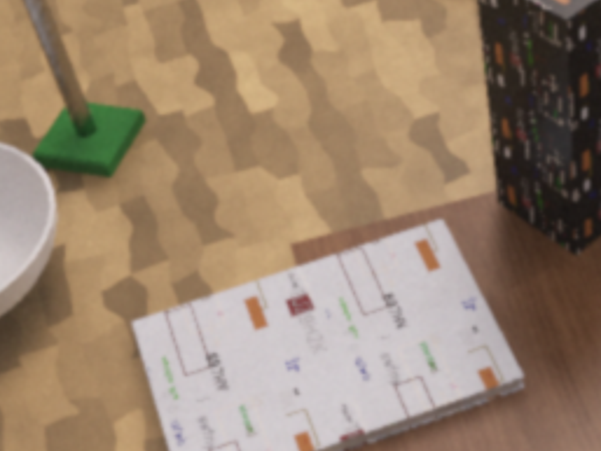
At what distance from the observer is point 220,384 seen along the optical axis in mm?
879

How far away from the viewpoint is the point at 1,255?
1.003 m

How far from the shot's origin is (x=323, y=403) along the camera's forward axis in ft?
2.803

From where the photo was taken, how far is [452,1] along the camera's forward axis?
112.2cm

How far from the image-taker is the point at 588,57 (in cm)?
80.9

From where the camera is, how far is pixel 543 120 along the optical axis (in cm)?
85.4

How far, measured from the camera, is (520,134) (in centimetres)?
88.5

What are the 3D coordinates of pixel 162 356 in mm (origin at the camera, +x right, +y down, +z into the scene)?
(-87, 83, 903)

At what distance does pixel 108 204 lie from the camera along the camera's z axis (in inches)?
40.43

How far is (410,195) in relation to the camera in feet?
3.222
